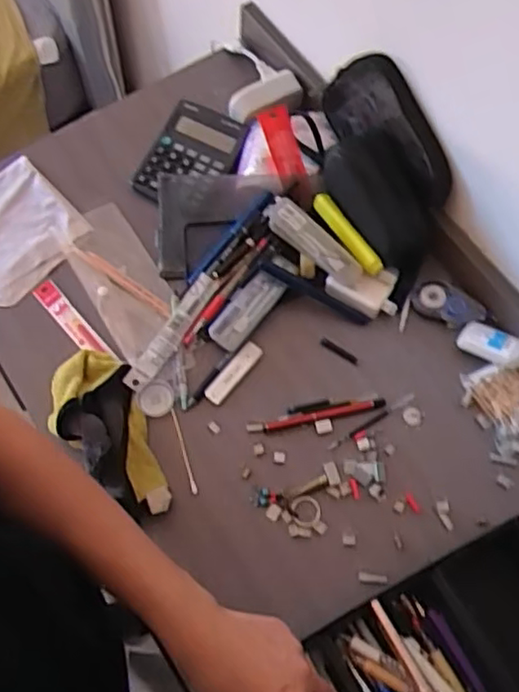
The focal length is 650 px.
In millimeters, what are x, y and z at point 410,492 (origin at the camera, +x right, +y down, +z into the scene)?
(154, 150, 669)

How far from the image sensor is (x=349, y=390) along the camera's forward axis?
0.711 metres

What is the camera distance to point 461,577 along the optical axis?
0.563 meters

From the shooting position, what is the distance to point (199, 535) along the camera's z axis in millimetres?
650

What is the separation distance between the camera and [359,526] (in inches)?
25.81

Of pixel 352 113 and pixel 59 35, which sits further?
pixel 59 35

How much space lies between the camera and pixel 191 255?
76.9cm

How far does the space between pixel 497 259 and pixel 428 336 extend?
0.108 m

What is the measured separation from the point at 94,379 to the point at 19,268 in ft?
0.590

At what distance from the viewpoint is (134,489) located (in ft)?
2.079

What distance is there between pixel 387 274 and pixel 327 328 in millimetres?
87

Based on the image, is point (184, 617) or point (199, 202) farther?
point (199, 202)

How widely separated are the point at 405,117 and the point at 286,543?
0.467 m

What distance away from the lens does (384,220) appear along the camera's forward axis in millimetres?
740

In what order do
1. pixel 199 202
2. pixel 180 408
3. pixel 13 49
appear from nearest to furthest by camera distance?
pixel 180 408 < pixel 199 202 < pixel 13 49

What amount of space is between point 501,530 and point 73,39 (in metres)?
1.226

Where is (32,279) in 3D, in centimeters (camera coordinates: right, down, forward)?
(-26.7, -7.8, 76.0)

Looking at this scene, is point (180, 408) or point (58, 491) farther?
point (180, 408)

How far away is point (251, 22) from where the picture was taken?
2.854 ft

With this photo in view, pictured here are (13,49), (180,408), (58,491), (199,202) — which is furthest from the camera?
(13,49)

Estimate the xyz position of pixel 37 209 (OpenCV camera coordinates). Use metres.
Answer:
(-0.270, -0.165, 0.788)

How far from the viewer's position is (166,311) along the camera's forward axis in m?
0.736

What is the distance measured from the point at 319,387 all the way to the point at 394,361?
9.1 cm
